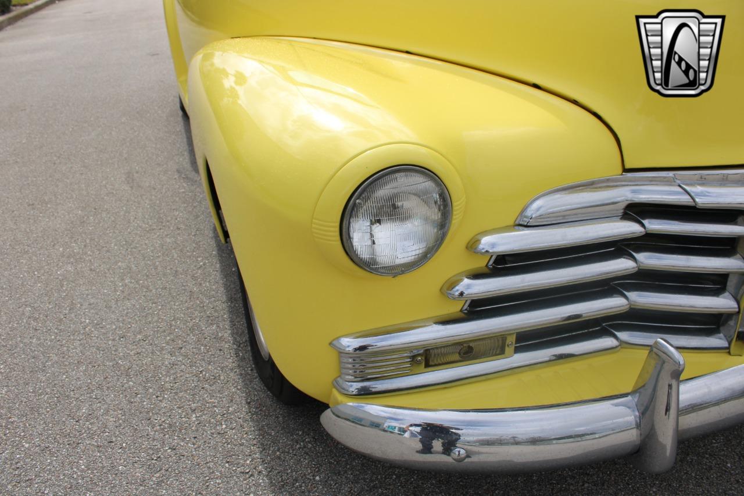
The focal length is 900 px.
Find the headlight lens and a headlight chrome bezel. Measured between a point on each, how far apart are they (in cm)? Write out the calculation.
Headlight lens: at (396, 220), depth ≈ 132.9 cm
Headlight chrome bezel: at (364, 190), depth ≈ 130.5 cm
Offset in the image plane ≈ 6.4 cm
Depth offset = 132.9 - 130.5 = 2.4 cm
Straight-line distance = √(offset in the image plane² + depth offset²) = √(6.4² + 2.4²) = 6.8 cm
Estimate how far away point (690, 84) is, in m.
1.480
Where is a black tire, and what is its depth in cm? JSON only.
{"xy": [268, 365], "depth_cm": 179.3}
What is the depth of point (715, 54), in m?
1.472
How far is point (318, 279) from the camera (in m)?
1.376
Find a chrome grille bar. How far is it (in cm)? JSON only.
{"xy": [487, 324], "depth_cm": 142.2}
